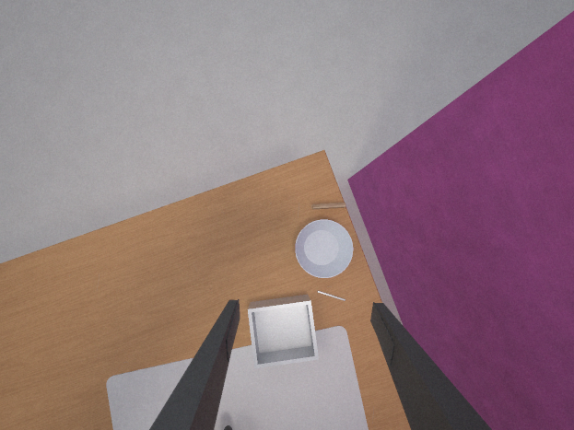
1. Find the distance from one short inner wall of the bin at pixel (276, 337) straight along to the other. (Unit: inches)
Approx. 3.4 inches.
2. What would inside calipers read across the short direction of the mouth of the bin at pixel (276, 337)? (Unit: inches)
Approx. 3.0 inches.
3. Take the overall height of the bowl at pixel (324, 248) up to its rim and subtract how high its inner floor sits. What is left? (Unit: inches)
Approx. 1.0 inches.
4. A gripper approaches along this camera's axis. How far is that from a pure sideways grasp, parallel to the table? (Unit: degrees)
Approx. 86 degrees.
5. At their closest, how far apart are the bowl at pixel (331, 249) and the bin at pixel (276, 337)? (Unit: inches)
Approx. 1.4 inches.
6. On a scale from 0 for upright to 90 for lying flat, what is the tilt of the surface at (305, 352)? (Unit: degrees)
Approx. 1 degree.
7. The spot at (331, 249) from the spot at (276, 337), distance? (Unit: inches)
Approx. 6.7 inches.
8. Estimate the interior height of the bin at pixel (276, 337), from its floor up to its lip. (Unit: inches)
Approx. 1.4 inches.
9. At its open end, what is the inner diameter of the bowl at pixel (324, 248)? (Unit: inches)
Approx. 3.5 inches.
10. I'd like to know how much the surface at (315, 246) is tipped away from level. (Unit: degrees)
Approx. 0 degrees.
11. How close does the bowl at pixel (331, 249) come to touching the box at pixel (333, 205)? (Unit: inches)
Approx. 0.9 inches.
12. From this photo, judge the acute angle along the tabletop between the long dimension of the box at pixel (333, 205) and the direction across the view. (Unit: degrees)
Approx. 3 degrees.
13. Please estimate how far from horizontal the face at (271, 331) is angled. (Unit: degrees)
Approx. 0 degrees.
